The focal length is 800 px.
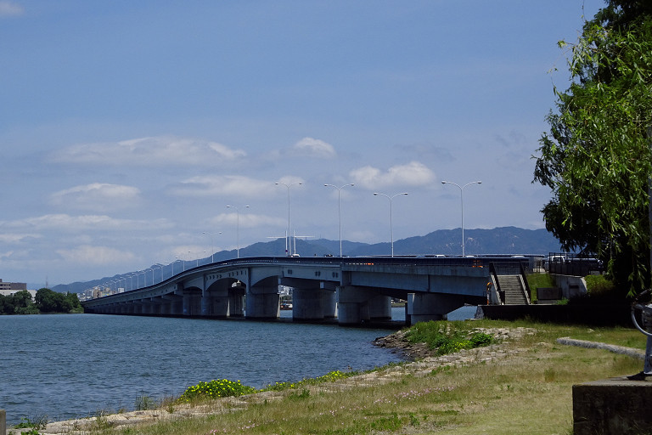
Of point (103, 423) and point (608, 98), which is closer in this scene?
point (608, 98)

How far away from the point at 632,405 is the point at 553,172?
142 ft

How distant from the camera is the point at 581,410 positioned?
13.5 m

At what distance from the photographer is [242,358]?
58.5m

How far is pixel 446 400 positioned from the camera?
20422 millimetres

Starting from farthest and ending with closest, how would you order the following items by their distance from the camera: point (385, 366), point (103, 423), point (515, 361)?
point (385, 366)
point (515, 361)
point (103, 423)

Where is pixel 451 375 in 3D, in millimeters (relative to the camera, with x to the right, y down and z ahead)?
(4332, 5448, 27672)

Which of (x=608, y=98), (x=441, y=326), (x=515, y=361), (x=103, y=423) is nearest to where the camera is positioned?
(x=608, y=98)

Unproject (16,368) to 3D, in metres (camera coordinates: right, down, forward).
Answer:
(-21.82, 10.63, 56.41)

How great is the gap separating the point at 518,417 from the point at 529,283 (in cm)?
5202

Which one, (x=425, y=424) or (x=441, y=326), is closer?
(x=425, y=424)

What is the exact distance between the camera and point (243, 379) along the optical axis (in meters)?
43.5

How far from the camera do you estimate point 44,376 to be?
49.2 meters

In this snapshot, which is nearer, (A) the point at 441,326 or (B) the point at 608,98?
(B) the point at 608,98

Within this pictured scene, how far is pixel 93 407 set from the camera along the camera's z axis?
3353 cm

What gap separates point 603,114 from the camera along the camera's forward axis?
17.2 metres

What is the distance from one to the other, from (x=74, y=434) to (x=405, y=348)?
41.2 m

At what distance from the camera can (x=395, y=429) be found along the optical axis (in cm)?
1666

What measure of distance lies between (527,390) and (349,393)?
5438 millimetres

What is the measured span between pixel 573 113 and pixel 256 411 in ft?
35.9

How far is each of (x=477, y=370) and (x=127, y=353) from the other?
46917 millimetres

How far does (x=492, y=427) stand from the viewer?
15.7m

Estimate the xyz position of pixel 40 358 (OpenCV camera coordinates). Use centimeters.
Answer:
(-2335, 1155, 6538)
